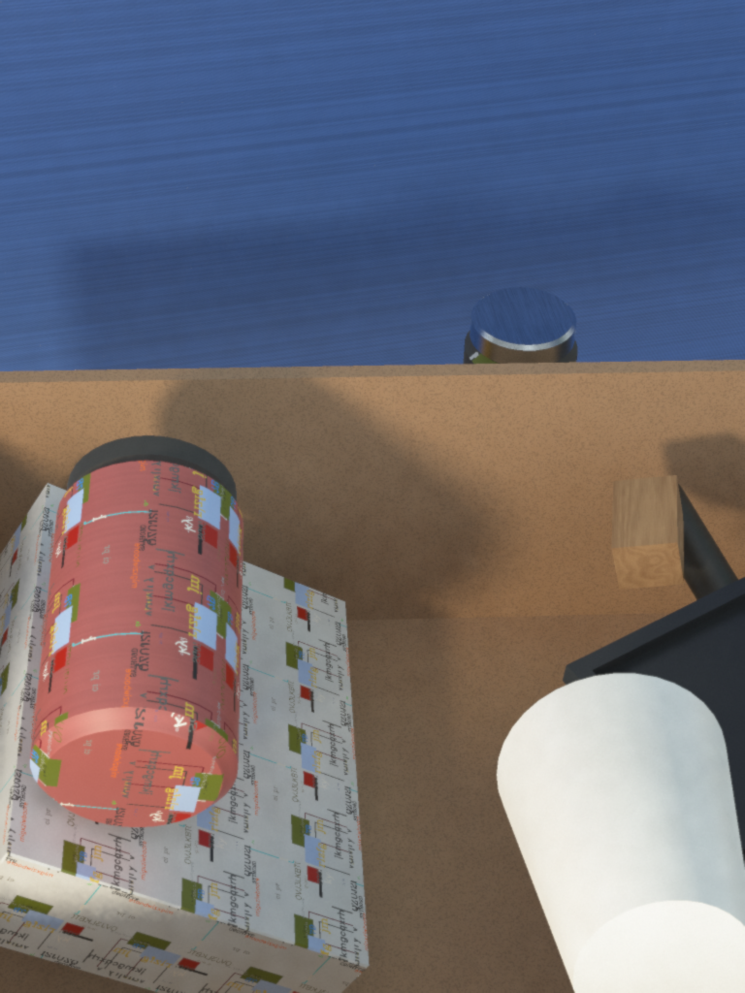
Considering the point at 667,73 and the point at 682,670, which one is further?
the point at 667,73

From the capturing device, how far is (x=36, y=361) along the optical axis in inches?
45.48

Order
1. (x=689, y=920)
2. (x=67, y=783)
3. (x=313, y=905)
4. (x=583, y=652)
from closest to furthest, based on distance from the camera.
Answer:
(x=689, y=920)
(x=67, y=783)
(x=313, y=905)
(x=583, y=652)

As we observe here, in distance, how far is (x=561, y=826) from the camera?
679 mm

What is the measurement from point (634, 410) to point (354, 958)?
0.309 meters

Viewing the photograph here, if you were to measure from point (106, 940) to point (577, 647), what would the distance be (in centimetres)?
33.9

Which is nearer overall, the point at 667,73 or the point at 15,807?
the point at 15,807

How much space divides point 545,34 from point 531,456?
0.941 ft

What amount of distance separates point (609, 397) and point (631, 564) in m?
0.100

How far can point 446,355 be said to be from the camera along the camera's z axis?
123.7 cm

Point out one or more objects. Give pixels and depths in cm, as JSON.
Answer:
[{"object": "cup", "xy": [631, 835], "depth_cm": 65.8}]

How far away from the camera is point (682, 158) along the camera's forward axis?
1182 mm

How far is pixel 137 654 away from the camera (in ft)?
2.410

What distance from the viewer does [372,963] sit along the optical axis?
862 millimetres

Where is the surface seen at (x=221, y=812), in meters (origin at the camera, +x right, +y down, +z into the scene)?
(-0.065, 0.136, 0.816)

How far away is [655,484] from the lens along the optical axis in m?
0.896

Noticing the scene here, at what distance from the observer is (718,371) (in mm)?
927

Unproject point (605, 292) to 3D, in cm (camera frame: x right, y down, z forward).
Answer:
(15.3, -13.4, 123.7)
